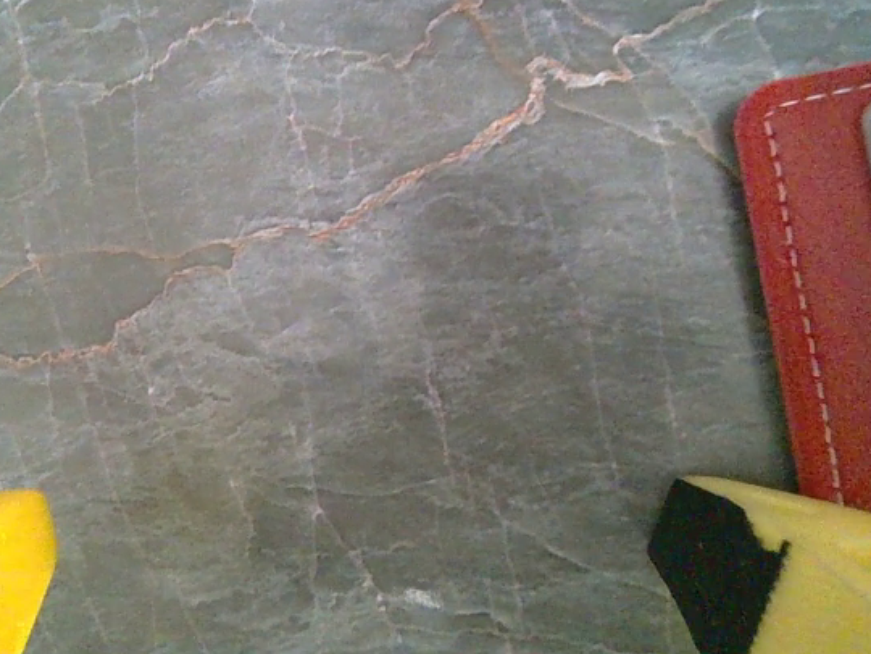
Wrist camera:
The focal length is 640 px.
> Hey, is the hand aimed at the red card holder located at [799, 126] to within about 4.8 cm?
No
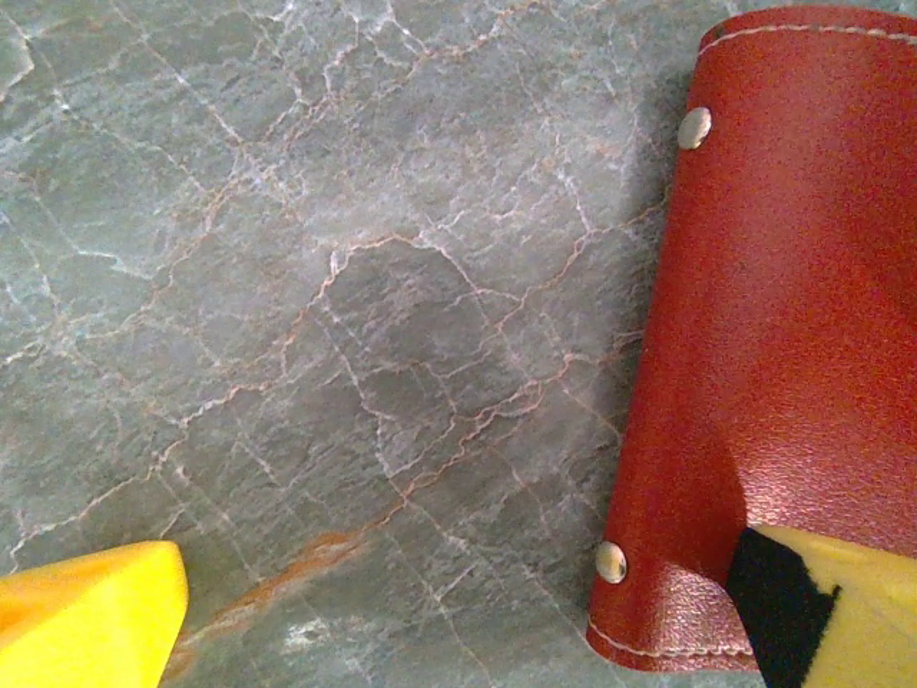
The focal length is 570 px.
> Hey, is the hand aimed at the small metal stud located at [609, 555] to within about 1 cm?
No
